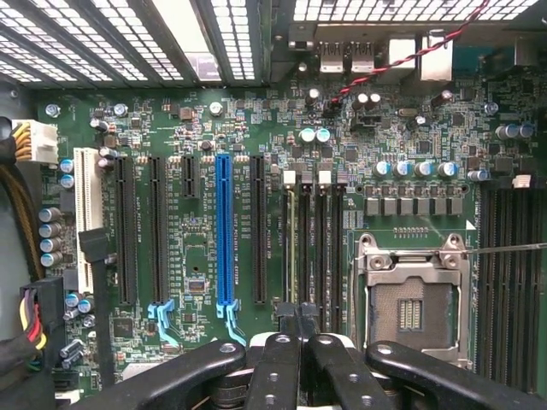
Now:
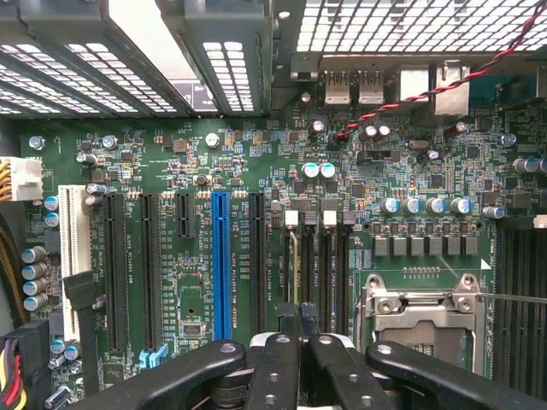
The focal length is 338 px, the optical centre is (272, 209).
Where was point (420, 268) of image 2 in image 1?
[410, 228]
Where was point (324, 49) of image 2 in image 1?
[319, 18]
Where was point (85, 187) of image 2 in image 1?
[97, 151]
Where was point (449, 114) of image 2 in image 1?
[434, 79]
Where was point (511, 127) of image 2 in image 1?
[494, 97]
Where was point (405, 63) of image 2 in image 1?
[393, 33]
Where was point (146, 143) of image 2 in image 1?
[154, 111]
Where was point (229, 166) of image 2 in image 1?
[231, 133]
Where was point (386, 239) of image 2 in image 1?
[378, 200]
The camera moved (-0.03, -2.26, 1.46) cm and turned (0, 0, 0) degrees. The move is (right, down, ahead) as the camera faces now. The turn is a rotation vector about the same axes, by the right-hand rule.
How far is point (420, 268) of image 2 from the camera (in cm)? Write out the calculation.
In image 1: (410, 228)
Lens distortion: small
With the camera's turn undone = (410, 228) rotated by (0, 0, 0) degrees = (410, 228)
Disparity in y = 228 − 268 = -40 px
Pixels from centre = 228 − 209 = 19 px
Depth = (focal length × move down − pixels from centre × move ahead) ÷ disparity = (338 × (-2.26) − 19 × 1.46) ÷ (-40) = (-763.88 − 27.74) ÷ (-40) = -791.62 ÷ (-40) = 19.8 cm
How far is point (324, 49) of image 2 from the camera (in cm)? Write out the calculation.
In image 1: (319, 18)
Lens distortion: small
With the camera's turn undone = (319, 18) rotated by (0, 0, 0) degrees = (319, 18)
Disparity in y = 18 − 49 = -31 px
Pixels from centre = 18 − 209 = -191 px
Depth = (focal length × move down − pixels from centre × move ahead) ÷ disparity = (338 × (-2.26) − (-191) × 1.46) ÷ (-31) = (-763.88 − (-278.86)) ÷ (-31) = -485.02 ÷ (-31) = 15.6 cm
